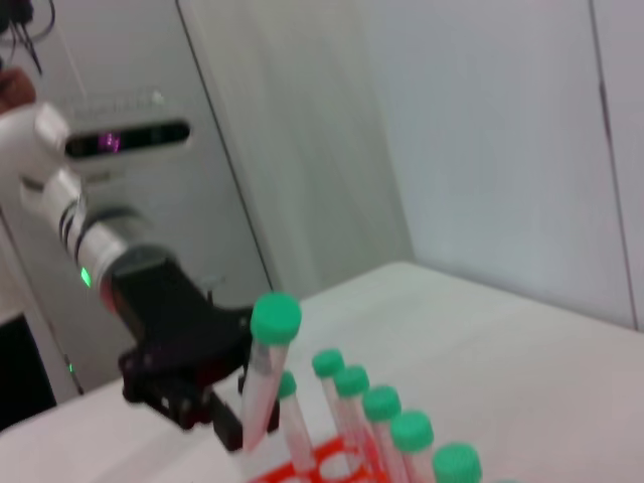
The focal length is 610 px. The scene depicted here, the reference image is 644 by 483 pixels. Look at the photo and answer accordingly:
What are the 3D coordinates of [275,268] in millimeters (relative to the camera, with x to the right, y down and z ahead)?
(-189, 87, 2151)

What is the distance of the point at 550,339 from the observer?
0.61 m

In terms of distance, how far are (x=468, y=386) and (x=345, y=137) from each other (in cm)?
80.9

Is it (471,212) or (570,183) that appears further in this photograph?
(471,212)

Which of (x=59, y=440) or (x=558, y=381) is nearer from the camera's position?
(x=558, y=381)

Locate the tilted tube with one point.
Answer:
(268,363)

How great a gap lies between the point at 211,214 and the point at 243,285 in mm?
295

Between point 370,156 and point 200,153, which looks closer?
point 370,156

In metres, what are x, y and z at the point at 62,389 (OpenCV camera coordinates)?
(-0.919, 0.507, 2.130)

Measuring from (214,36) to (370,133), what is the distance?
872 mm

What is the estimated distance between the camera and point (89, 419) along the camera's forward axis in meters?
0.72

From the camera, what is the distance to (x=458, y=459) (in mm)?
273

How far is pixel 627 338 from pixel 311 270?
126.8 centimetres

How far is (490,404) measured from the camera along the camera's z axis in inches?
21.15

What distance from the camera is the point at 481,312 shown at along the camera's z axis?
28.03 inches

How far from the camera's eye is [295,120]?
59.28 inches

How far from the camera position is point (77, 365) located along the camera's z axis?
218.3 cm

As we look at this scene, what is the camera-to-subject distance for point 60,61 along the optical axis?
1942 millimetres
